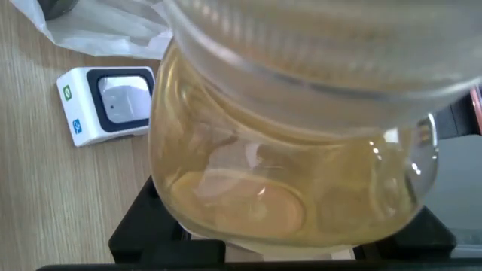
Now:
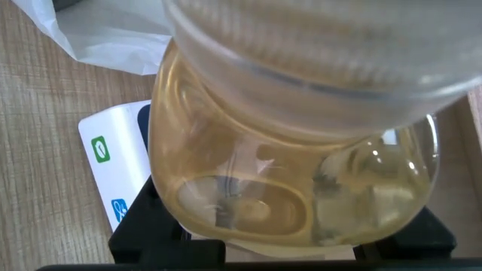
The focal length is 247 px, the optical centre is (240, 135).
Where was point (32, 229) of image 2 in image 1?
[30, 130]
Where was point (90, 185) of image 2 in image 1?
[63, 115]
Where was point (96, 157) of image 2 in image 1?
[66, 98]
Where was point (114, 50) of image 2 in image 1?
[78, 41]
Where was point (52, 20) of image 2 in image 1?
[43, 24]
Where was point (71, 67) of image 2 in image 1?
[56, 50]
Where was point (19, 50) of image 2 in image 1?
[27, 39]
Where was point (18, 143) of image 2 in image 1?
[24, 86]
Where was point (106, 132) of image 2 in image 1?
[71, 82]
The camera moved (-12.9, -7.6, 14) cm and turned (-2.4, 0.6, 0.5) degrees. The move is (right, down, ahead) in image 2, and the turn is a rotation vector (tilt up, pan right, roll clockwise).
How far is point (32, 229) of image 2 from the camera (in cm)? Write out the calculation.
Same point in image 1: (30, 130)
Lens distortion: small
Without the rotation = (30, 130) rotated by (2.4, -0.6, -0.5) degrees = (25, 121)
Shift in y = 121 - 229 = -108 px
Pixels from centre = 121 - 135 = -14 px
Depth = (focal length * move down - pixels from centre * move ahead) / shift = (247 * (-7.6) - (-14) * 14) / (-108) = (-1877.2 - (-196)) / (-108) = -1681.2 / (-108) = 15.6 cm
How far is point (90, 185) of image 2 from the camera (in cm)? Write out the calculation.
Same point in image 1: (63, 115)
Lens distortion: small
Without the rotation = (63, 115) rotated by (2.4, -0.6, -0.5) degrees = (58, 106)
Shift in y = 106 - 185 = -79 px
Pixels from centre = 106 - 135 = -29 px
Depth = (focal length * move down - pixels from centre * move ahead) / shift = (247 * (-7.6) - (-29) * 14) / (-79) = (-1877.2 - (-406)) / (-79) = -1471.2 / (-79) = 18.6 cm
